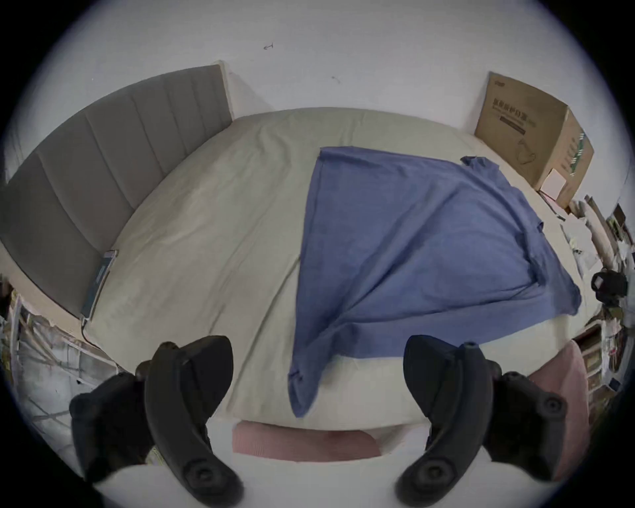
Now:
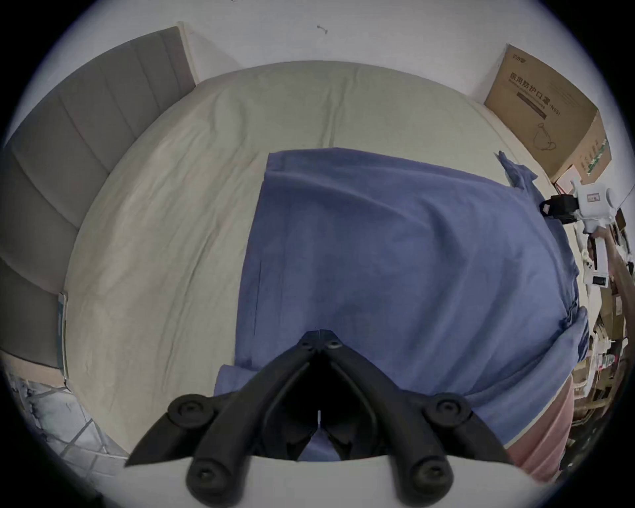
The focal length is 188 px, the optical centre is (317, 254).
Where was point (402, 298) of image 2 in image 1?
[388, 236]
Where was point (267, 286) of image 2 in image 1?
[310, 227]
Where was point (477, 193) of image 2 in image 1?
[445, 192]
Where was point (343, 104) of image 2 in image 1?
[353, 142]
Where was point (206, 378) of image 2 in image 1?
[264, 277]
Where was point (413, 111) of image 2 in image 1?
[403, 145]
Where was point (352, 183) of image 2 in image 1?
[358, 185]
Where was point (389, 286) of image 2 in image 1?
[380, 230]
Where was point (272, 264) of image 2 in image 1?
[313, 218]
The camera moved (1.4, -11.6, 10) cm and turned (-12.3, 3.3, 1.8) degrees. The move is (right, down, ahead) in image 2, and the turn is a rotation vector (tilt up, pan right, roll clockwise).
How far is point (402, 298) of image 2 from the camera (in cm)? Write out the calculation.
In image 1: (388, 236)
Lens distortion: too large to triangulate
Estimated depth ~ 13.9 cm
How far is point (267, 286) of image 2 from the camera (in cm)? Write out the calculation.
In image 1: (310, 227)
Lens distortion: small
Corrected for the turn = (310, 227) rotated by (12.3, -3.3, -1.8) degrees = (297, 184)
Parallax in y = 184 - 286 = -102 px
Pixels from centre = 184 - 254 = -70 px
Depth = (focal length * move down - pixels from centre * move ahead) / parallax = (188 * (-11.6) - (-70) * 10) / (-102) = (-2180.8 - (-700)) / (-102) = -1480.8 / (-102) = 14.5 cm
